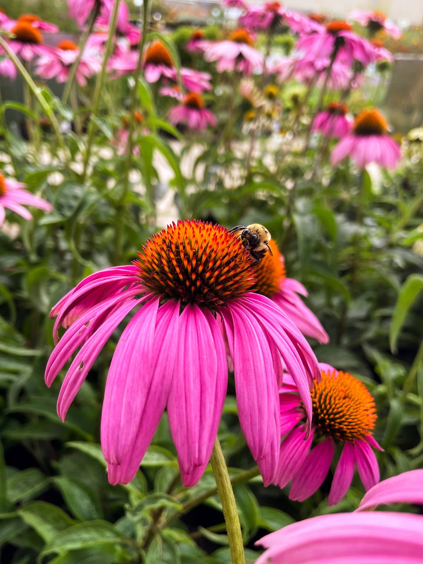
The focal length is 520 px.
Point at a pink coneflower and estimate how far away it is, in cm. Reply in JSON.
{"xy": [181, 350], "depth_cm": 13.5}
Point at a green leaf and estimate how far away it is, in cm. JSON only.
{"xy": [84, 537], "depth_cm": 20.5}
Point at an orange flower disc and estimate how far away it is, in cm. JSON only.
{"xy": [196, 264], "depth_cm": 16.4}
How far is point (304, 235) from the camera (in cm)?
34.3
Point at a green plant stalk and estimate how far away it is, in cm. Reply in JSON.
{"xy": [79, 54], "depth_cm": 30.8}
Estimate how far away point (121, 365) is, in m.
0.132
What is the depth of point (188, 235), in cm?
17.1
